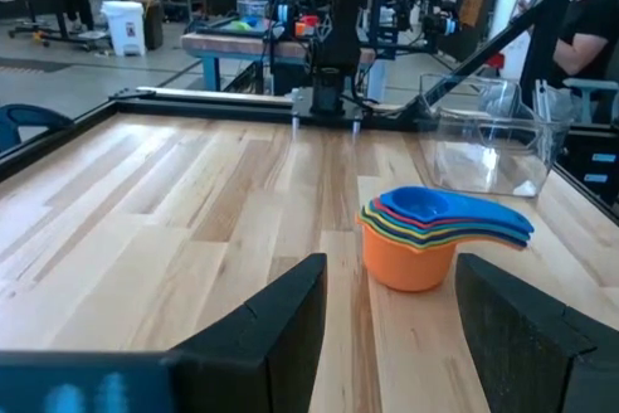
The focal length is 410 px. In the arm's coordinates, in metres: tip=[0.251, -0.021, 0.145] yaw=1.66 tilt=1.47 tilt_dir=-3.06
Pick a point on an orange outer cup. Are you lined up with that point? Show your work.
Orange outer cup: pixel (403, 268)
Where the gripper would land if lowered vertically: below the picture
Offset right in the picture ≈ 0.034 m
Offset up in the picture ≈ 0.195 m
Picture right, in the arm's axes = (cos(yaw), sin(yaw)) = (cos(1.66), sin(1.66)) = (-0.089, 0.996)
Picture up, in the arm's axes = (-sin(yaw), cos(yaw)) = (-0.996, -0.089)
Move = offset right × picture right + offset up × picture up = 0.034 × (-0.089, 0.996) + 0.195 × (-0.996, -0.089) = (-0.197, 0.017) m
New position = tip + move = (0.251, -0.021) + (-0.197, 0.017) = (0.054, -0.004) m
Length of the move = √((-0.197)² + 0.017²) = 0.198 m
Lined up (within 0.02 m)? 0.198 ≥ 0.02, so no
